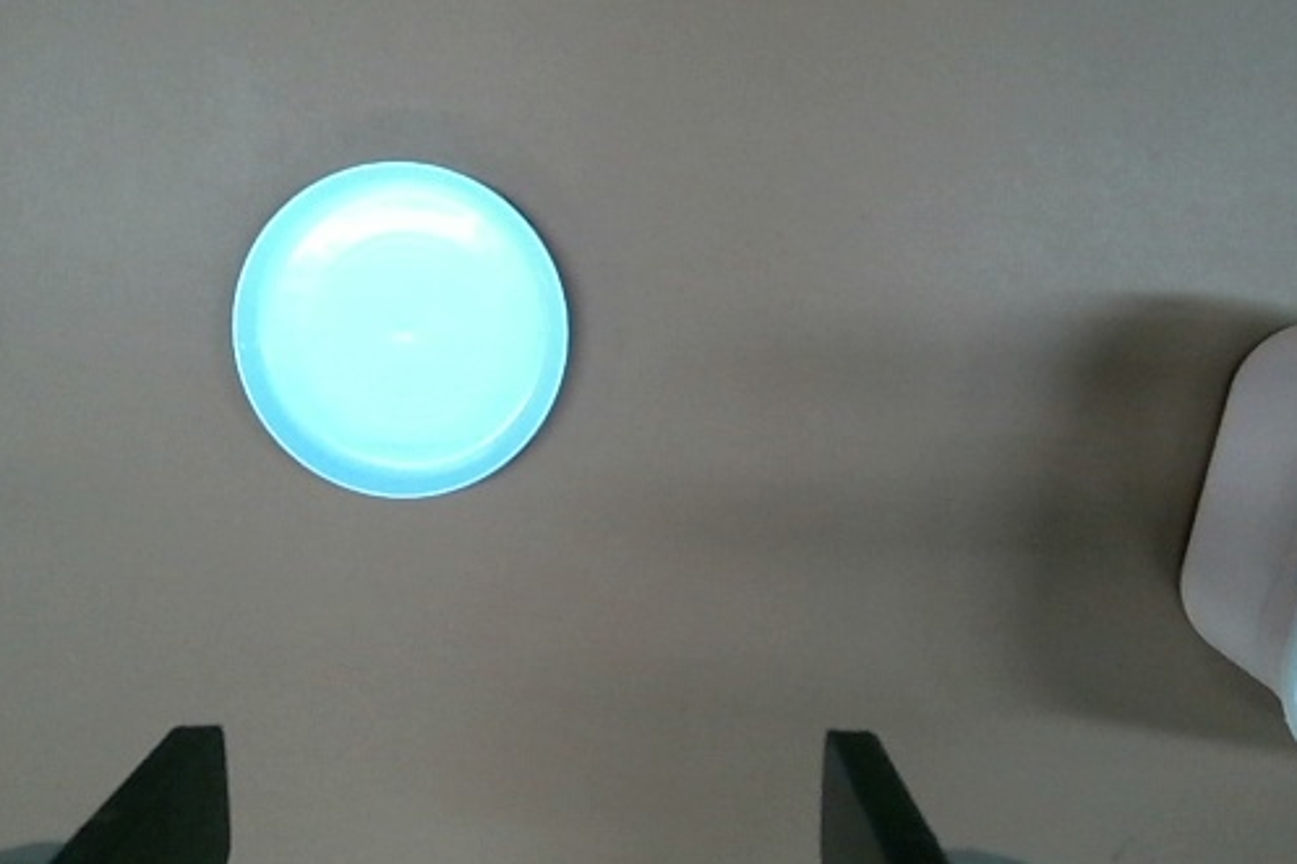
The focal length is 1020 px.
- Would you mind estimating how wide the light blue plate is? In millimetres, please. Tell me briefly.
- The width across the light blue plate works out to 185 mm.
